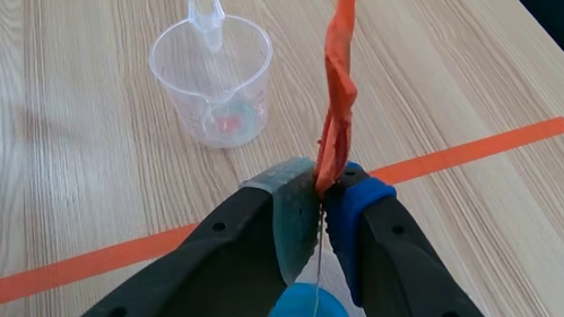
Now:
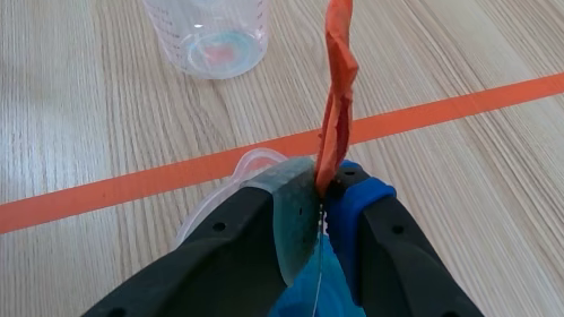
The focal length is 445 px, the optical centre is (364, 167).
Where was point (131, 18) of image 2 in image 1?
[154, 91]
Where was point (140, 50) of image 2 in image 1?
[163, 121]
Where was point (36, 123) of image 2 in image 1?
[85, 190]
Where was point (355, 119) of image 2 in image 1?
hidden
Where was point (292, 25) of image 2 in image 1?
[287, 93]
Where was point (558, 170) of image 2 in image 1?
[505, 218]
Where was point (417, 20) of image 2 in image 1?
[393, 85]
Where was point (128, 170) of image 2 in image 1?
[160, 229]
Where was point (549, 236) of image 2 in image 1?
[493, 275]
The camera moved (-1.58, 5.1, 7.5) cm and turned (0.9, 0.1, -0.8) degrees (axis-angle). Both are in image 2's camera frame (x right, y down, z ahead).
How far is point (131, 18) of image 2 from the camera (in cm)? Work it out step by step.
Same point in image 1: (154, 91)
Lens distortion: small
Without the rotation = (154, 91) rotated by (-0.9, -0.1, 0.8) degrees = (155, 95)
Shift in y = 95 - 18 = 77 px
Pixels from centre = 95 - 167 = -72 px
Depth = (focal length × move down - pixels from centre × move ahead) / shift = (445 × 5.1 - (-72) × 7.5) / 77 = (2269.5 - (-540)) / 77 = 2809.5 / 77 = 36.5 cm
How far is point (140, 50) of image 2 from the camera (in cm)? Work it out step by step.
Same point in image 1: (163, 121)
Lens distortion: small
Without the rotation = (163, 121) rotated by (-0.9, -0.1, 0.8) degrees = (163, 125)
Shift in y = 125 - 50 = 75 px
Pixels from centre = 125 - 167 = -42 px
Depth = (focal length × move down - pixels from centre × move ahead) / shift = (445 × 5.1 - (-42) × 7.5) / 75 = (2269.5 - (-315)) / 75 = 2584.5 / 75 = 34.5 cm
